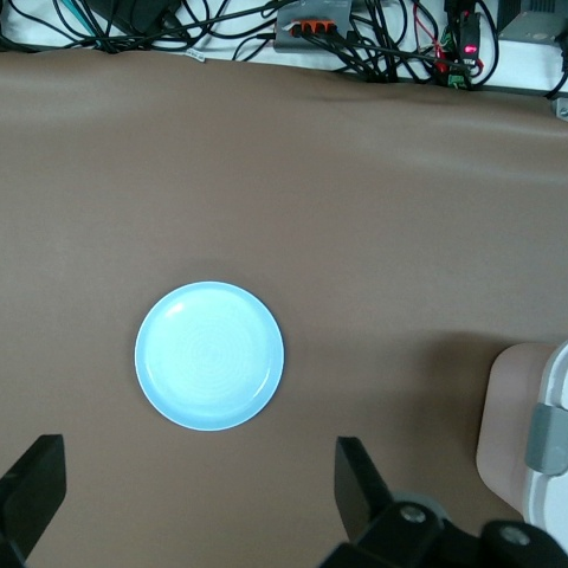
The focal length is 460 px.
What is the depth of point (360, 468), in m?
0.128
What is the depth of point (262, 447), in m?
0.588
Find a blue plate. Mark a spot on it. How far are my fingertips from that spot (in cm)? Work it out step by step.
Where the fingertips would meet: pixel (199, 462), depth ≈ 16.4 cm
Blue plate: pixel (210, 356), depth ≈ 58.5 cm
Ahead = object depth − fingertip depth = 58.5 − 16.4 = 42.1 cm
Right of the fingertips ≈ -1.3 cm
Down from the fingertips ≈ 2.4 cm
Total distance = √(ahead² + right² + down²) = √(42.1² + (-1.3)² + 2.4²) = 42.2 cm
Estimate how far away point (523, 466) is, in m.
0.471
